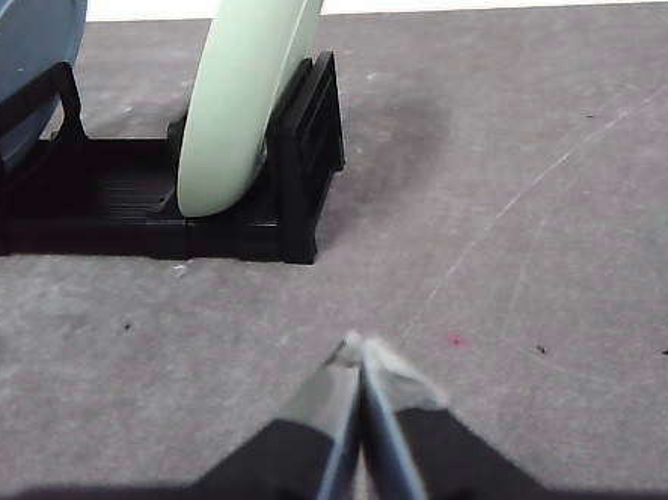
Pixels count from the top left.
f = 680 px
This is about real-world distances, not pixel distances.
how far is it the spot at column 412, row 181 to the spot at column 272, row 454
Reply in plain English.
Straight line: 36.2 centimetres.
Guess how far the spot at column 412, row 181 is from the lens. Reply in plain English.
I'd say 43.7 centimetres.
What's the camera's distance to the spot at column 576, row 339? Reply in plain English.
Approximately 30.5 centimetres.
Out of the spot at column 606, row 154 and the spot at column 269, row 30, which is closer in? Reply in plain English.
The spot at column 269, row 30, I think.
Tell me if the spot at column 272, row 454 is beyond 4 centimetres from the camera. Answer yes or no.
Yes
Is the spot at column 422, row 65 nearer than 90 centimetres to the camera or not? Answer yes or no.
Yes
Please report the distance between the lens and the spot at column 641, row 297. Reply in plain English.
I'd estimate 32.3 centimetres.
